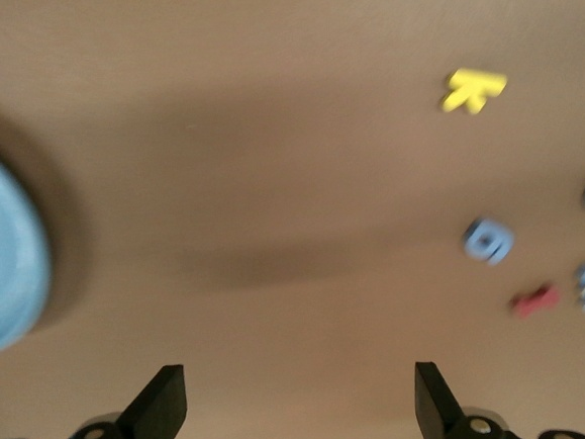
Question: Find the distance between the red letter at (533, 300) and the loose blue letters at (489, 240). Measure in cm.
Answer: 7 cm

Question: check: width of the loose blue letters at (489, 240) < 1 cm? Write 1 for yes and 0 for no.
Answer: 0

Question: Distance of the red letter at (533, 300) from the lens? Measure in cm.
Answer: 30 cm

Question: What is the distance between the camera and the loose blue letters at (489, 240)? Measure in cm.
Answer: 28 cm

